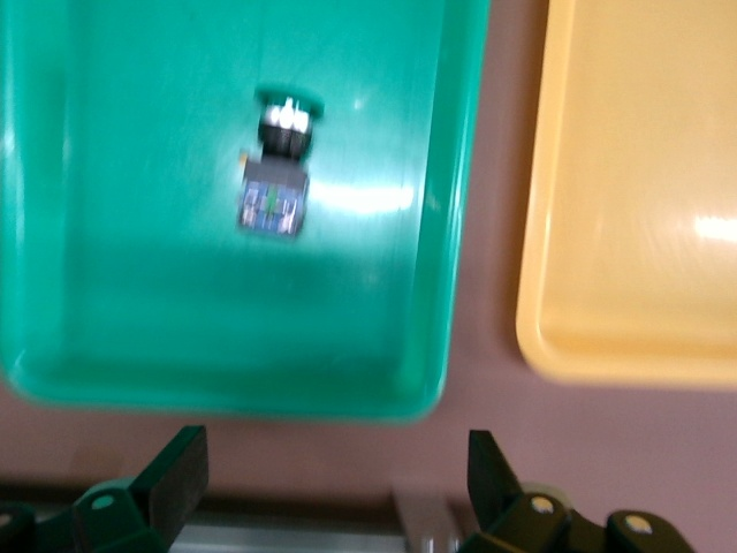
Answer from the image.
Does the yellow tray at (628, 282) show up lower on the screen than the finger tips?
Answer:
no
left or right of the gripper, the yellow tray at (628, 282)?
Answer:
right
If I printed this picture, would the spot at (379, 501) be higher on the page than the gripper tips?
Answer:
no
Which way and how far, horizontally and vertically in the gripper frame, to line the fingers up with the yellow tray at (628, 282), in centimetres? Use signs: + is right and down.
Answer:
(18.4, -4.1)
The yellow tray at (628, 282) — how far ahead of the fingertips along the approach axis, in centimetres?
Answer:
13.7
